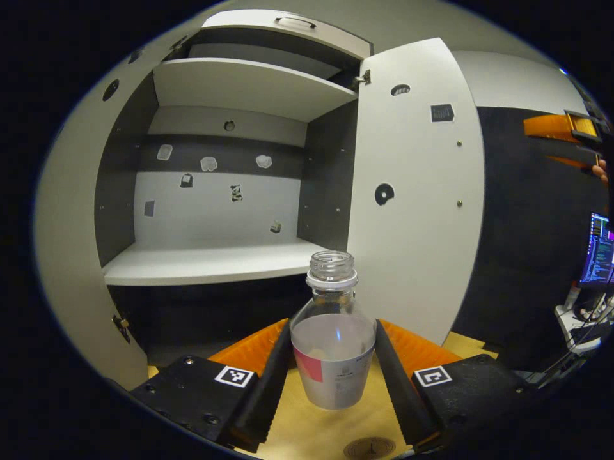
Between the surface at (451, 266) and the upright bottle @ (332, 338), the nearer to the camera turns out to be the upright bottle @ (332, 338).
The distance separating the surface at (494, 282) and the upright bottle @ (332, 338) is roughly 103.6 centimeters.
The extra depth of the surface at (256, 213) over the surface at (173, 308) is 17.3 centimeters.
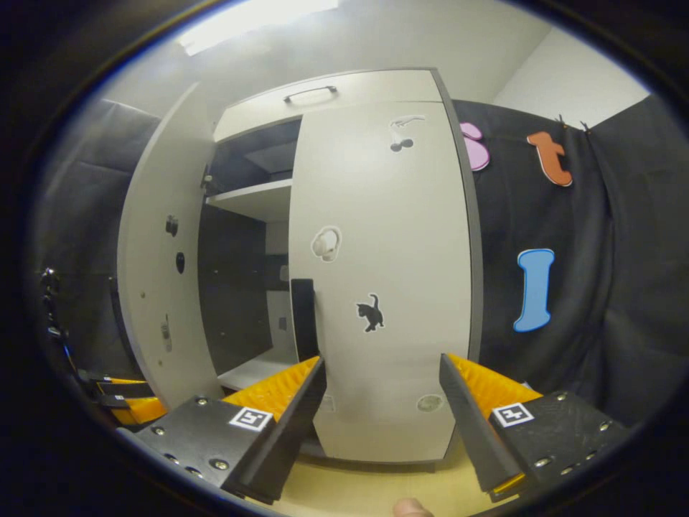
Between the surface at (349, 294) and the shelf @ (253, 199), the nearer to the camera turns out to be the surface at (349, 294).
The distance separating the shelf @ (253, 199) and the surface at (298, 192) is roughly 16.3 centimeters.
